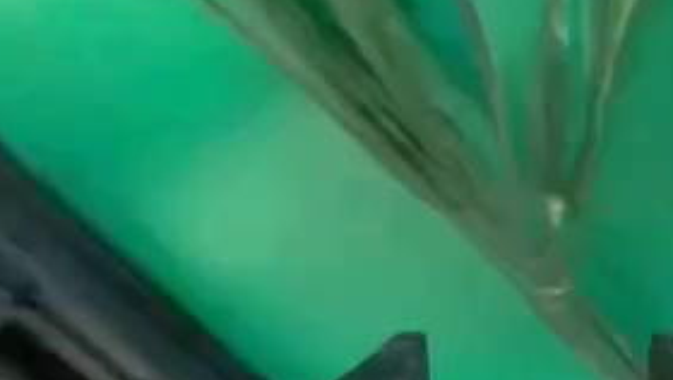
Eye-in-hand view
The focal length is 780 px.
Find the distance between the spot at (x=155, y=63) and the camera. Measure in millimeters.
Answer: Approximately 156 mm
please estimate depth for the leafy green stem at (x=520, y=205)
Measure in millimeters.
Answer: Approximately 135 mm
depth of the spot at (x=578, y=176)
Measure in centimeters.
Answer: Approximately 12.8 cm
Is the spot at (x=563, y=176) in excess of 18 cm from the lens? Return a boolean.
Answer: False
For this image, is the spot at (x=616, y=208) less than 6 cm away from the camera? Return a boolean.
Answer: False
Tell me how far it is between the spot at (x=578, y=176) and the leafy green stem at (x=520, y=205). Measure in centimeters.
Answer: Approximately 1.2 cm
